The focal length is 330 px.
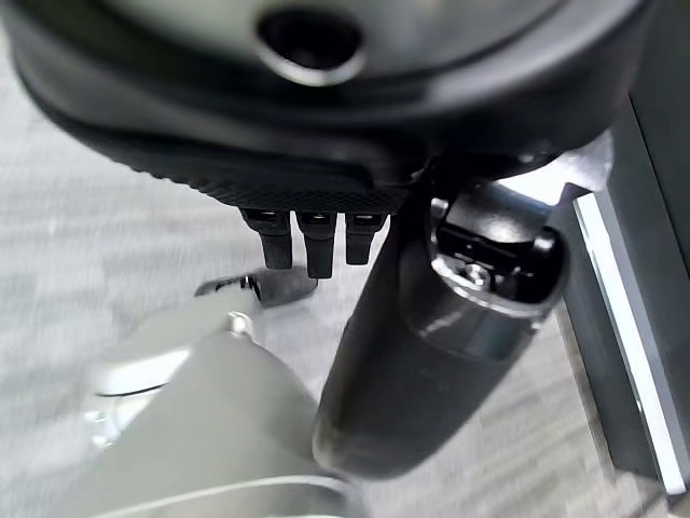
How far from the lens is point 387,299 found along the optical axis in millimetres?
83

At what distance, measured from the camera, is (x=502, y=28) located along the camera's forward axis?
49 millimetres

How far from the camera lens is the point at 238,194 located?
8.9cm

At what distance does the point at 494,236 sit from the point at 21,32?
9.3 centimetres

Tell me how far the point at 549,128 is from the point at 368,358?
68mm

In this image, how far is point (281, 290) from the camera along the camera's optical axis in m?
0.561

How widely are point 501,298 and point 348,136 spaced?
4.6cm

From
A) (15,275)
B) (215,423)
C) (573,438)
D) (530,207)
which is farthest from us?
(573,438)

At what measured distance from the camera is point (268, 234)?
0.450ft

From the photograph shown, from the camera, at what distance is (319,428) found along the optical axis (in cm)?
11.9

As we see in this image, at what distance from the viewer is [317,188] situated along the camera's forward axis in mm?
82

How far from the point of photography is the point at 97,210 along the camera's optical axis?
0.539 m

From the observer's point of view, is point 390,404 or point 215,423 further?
point 215,423

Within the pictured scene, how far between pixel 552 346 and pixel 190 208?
0.861 metres

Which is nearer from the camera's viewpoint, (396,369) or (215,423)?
(396,369)

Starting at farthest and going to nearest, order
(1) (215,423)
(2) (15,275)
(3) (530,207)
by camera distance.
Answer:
(2) (15,275) > (1) (215,423) > (3) (530,207)

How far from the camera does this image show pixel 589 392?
83.5 cm

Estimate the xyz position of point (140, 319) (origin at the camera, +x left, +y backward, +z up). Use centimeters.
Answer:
(36.4, -53.8, -8.1)

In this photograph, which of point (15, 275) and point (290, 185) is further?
point (15, 275)

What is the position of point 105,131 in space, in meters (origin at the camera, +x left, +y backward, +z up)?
(0.051, -0.065, 0.028)

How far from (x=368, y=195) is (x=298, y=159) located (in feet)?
0.068

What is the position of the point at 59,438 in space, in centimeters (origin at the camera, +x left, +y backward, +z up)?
(46.5, -49.5, -25.9)

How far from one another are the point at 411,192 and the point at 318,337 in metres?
0.573
